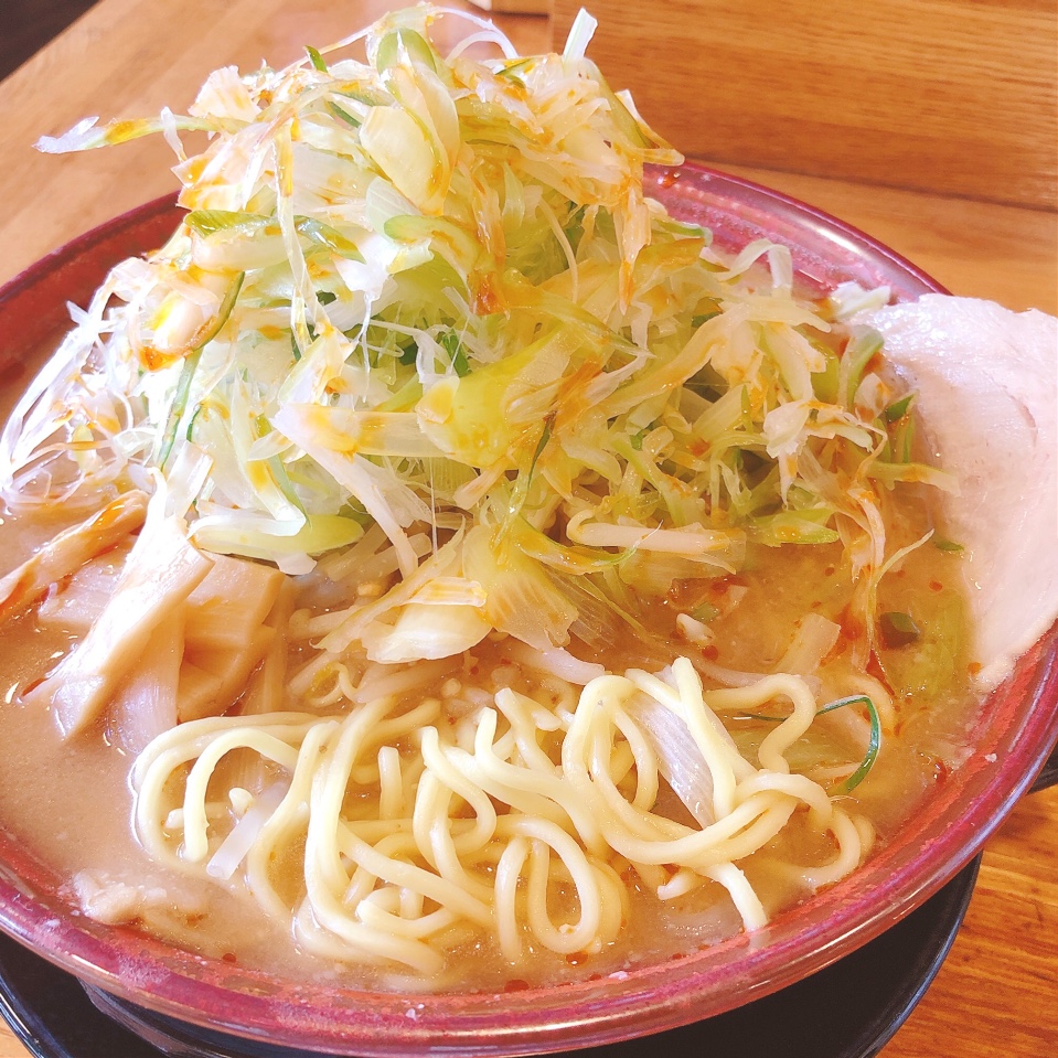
Prompt: What's the camera's distance to the green onion piece near (193,366)?
Response: 27.9 cm

